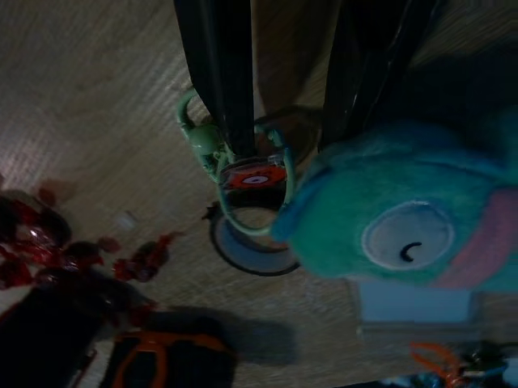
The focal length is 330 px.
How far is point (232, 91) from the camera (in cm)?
7.7
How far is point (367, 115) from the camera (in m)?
0.083
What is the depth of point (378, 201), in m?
0.080
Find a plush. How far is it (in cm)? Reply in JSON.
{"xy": [410, 202], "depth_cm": 7.8}
